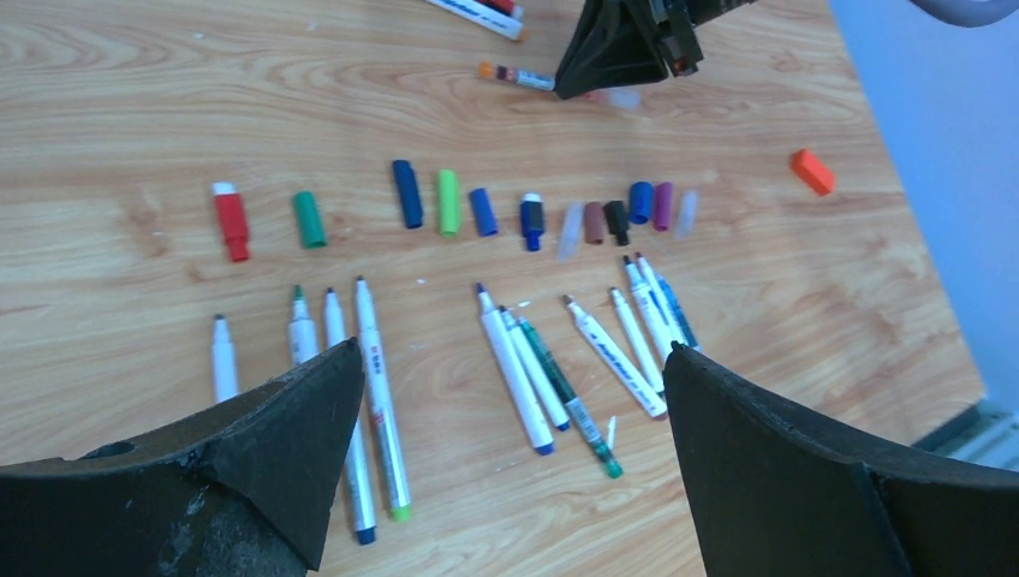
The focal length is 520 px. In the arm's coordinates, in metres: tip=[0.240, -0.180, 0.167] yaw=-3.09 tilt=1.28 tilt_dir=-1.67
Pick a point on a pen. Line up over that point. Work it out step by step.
Pen: at (383, 415)
Spot straight below the gripper: (386, 412)
Error right in the image ≈ -0.001 m
Error up in the image ≈ -0.002 m
Image right, in the arm's axes = (cos(yaw), sin(yaw)) = (cos(-3.09), sin(-3.09)) = (-0.999, -0.052)
Image up, in the arm's axes = (-sin(yaw), cos(yaw)) = (0.052, -0.999)
Move = error right × image right + error up × image up = -0.001 × (-0.999, -0.052) + (-0.002) × (0.052, -0.999) = (0.001, 0.002) m
Target = tip + move = (0.240, -0.180) + (0.001, 0.002) = (0.241, -0.178) m
Length of the move = √(0.001² + 0.002²) = 0.002 m
Lined up to begin with (within 0.02 m)? 0.002 < 0.02, so yes
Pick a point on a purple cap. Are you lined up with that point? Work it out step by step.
Purple cap: at (663, 191)
Spot straight below the gripper: (386, 412)
Error right in the image ≈ 0.205 m
Error up in the image ≈ 0.188 m
Image right, in the arm's axes = (cos(yaw), sin(yaw)) = (cos(-3.09), sin(-3.09)) = (-0.999, -0.052)
Image up, in the arm's axes = (-sin(yaw), cos(yaw)) = (0.052, -0.999)
Move = error right × image right + error up × image up = 0.205 × (-0.999, -0.052) + 0.188 × (0.052, -0.999) = (-0.195, -0.198) m
Target = tip + move = (0.240, -0.180) + (-0.195, -0.198) = (0.045, -0.378) m
Length of the move = √((-0.195)² + (-0.198)²) = 0.278 m
Lined up (within 0.02 m)? 0.278 ≥ 0.02, so no
